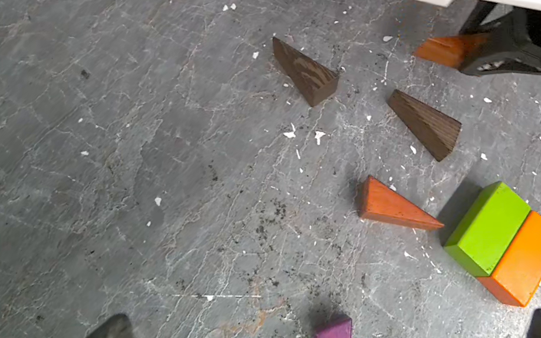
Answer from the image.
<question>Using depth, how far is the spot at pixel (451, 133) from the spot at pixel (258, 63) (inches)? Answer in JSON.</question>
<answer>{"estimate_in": 6.8}</answer>
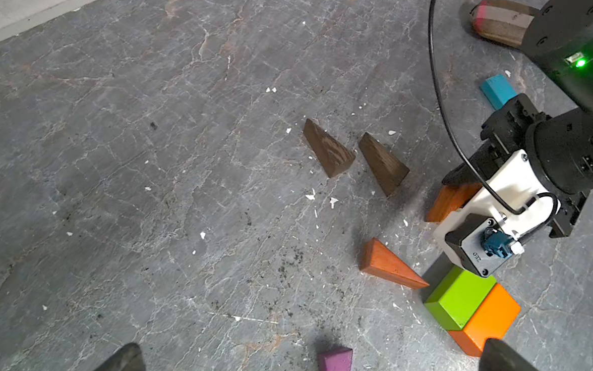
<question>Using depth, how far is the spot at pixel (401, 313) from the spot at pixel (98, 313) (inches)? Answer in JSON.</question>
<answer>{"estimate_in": 10.5}</answer>
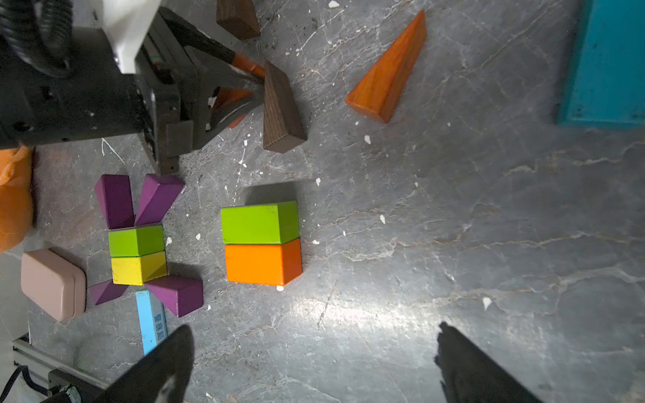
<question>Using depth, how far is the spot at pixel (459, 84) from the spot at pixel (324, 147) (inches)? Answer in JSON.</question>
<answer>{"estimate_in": 4.0}</answer>
